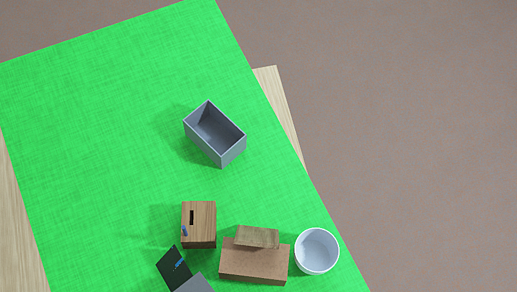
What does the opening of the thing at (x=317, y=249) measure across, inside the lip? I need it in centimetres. 6
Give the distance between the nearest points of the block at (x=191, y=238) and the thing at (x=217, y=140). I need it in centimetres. 7
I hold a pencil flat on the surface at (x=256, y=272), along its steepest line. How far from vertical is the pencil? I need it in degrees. 90
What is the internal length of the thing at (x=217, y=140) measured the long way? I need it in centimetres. 9
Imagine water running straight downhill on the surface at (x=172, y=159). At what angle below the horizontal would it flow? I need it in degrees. 0
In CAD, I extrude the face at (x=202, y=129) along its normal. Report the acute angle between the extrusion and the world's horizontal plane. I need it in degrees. 90
